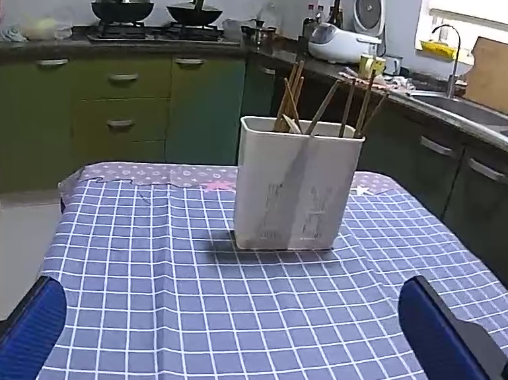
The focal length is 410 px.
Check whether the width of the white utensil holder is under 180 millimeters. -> Yes.
